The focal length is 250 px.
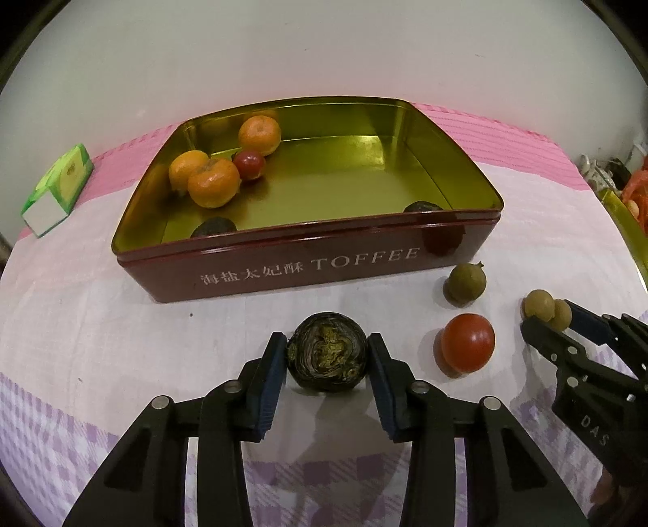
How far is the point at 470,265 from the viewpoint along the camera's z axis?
0.426 feet

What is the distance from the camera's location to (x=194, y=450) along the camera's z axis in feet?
0.306

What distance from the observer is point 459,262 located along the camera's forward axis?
0.501 feet

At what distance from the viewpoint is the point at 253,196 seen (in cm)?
19.0

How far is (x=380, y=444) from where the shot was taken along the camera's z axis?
99 millimetres

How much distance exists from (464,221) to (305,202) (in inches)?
4.58

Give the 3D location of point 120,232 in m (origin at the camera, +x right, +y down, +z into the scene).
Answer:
(-0.121, -0.024, 0.108)

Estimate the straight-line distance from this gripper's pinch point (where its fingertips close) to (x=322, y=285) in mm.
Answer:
33

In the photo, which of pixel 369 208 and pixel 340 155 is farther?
pixel 340 155

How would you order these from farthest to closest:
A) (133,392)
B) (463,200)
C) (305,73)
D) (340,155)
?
1. (305,73)
2. (340,155)
3. (463,200)
4. (133,392)

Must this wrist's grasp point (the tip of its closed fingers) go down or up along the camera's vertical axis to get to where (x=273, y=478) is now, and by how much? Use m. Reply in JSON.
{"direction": "down", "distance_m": 0.064}

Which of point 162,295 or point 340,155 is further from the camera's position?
point 340,155

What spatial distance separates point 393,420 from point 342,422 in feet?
0.161

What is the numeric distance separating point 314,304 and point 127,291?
141 millimetres

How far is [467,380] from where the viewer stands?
11.4 centimetres

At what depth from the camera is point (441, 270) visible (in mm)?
153

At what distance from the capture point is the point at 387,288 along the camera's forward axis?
14.6 cm

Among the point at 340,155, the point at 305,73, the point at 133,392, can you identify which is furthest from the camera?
the point at 305,73

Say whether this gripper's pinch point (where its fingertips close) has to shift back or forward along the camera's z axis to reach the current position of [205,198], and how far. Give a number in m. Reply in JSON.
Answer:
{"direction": "forward", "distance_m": 0.033}

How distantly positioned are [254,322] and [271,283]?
24mm

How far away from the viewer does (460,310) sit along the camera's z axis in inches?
5.42

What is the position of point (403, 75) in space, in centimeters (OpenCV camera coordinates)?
(11.8, -30.1, 27.5)

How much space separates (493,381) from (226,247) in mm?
162

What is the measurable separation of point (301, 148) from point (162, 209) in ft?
0.476

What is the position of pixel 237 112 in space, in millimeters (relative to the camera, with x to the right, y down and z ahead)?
(-86, -159, 196)

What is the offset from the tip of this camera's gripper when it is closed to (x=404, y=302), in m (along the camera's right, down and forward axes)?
(0.046, -0.018, 0.011)

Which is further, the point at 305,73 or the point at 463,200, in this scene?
the point at 305,73
